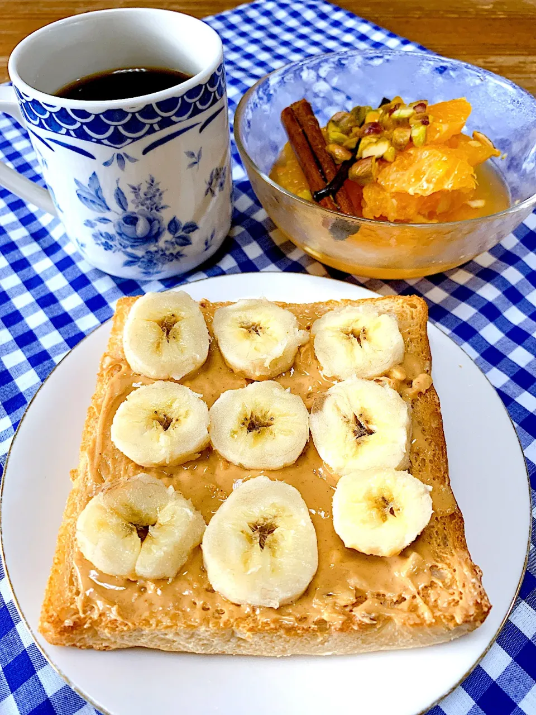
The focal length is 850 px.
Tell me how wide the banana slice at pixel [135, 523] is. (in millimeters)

37 millimetres

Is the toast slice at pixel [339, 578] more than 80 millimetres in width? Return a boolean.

true

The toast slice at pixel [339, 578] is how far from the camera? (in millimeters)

243 millimetres

